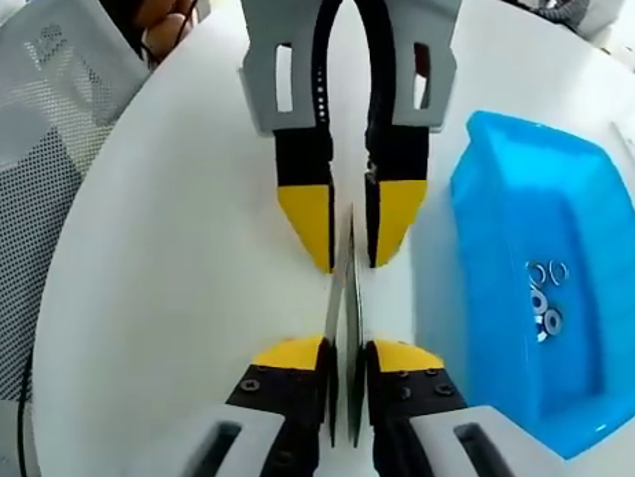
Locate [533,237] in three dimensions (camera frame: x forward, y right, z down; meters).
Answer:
(0.146, 0.135, 0.003)

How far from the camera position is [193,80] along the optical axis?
217mm

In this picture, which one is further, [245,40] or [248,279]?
[245,40]

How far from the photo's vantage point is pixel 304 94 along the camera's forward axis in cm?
9.5

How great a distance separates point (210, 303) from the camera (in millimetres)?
136

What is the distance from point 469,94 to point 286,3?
20.3 cm

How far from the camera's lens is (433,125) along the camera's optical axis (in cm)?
10.1

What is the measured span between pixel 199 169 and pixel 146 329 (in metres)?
0.101

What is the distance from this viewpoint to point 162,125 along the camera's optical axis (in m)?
0.191

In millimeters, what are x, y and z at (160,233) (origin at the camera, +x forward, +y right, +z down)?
(152, -92, -1)

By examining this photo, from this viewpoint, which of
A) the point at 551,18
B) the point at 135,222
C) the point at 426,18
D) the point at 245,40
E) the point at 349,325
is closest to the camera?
the point at 426,18

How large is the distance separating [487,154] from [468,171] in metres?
0.023

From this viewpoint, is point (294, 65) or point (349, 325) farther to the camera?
point (349, 325)

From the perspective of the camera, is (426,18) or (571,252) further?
(571,252)

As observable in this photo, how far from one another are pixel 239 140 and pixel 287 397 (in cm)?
16.1

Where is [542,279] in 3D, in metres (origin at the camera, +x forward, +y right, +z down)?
(0.132, 0.129, 0.028)

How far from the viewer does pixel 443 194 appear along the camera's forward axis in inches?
6.37

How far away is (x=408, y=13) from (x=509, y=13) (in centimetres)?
59.3

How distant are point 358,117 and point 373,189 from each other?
0.099 meters

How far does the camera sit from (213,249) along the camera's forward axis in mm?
148

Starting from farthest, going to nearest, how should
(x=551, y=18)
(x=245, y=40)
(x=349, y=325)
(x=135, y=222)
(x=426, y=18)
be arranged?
(x=551, y=18)
(x=245, y=40)
(x=135, y=222)
(x=349, y=325)
(x=426, y=18)

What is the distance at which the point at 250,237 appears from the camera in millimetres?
151

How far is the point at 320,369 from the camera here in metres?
0.088
